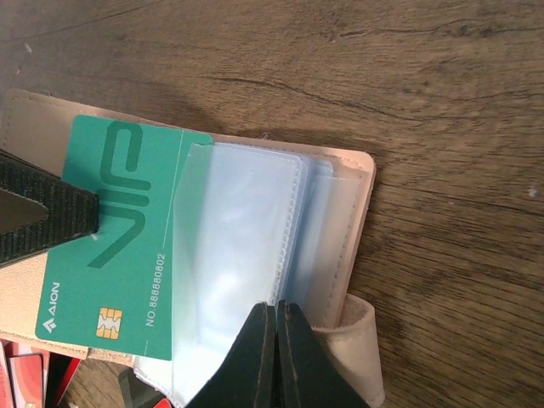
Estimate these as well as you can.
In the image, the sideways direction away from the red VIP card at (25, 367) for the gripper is right.
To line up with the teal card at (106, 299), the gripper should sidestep left.
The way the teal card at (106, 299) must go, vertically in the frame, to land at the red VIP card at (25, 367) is down.
